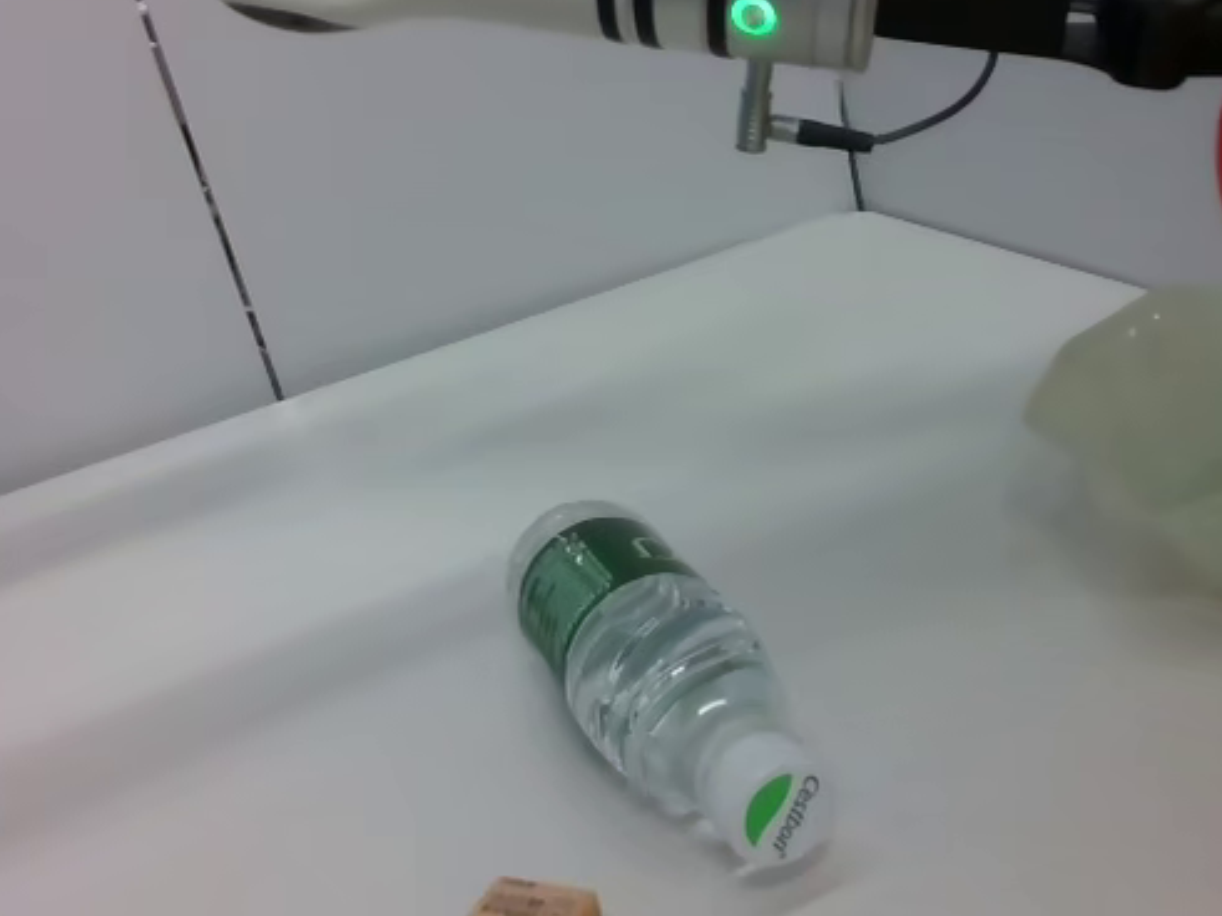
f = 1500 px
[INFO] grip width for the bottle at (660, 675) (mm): 60
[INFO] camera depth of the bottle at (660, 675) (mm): 443
